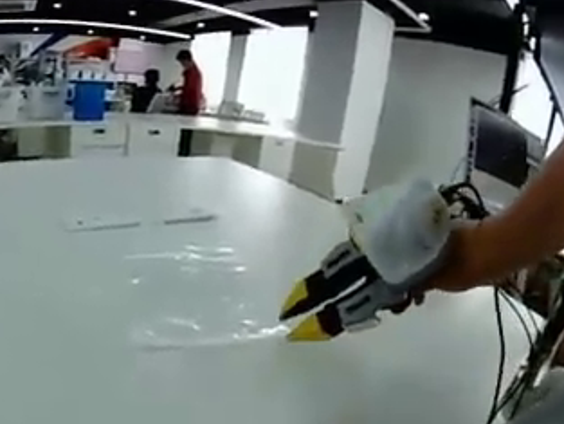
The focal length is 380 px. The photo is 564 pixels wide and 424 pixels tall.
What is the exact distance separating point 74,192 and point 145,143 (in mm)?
1930

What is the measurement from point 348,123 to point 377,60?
99.0 centimetres

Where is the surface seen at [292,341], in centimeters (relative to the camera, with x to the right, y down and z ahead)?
(1.3, 12.4, 35.6)

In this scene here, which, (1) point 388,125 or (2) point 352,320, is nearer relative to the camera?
(2) point 352,320

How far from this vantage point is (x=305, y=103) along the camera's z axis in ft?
15.633

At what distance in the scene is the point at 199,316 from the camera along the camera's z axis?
0.395m

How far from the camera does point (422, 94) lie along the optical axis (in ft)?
15.999

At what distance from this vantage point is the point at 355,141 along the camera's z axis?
4604 mm

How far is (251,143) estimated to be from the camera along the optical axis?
10.971ft

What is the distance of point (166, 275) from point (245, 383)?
0.212 m

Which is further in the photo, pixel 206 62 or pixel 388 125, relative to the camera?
pixel 206 62

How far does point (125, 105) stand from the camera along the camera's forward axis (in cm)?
394.4

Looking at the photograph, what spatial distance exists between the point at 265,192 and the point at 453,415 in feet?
2.570

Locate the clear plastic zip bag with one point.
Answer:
(199, 280)

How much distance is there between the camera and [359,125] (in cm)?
456.6

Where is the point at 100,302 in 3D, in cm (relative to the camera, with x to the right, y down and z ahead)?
(-19.7, 9.5, 37.3)

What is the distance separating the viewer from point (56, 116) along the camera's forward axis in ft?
7.507

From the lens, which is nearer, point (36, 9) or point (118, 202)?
point (118, 202)
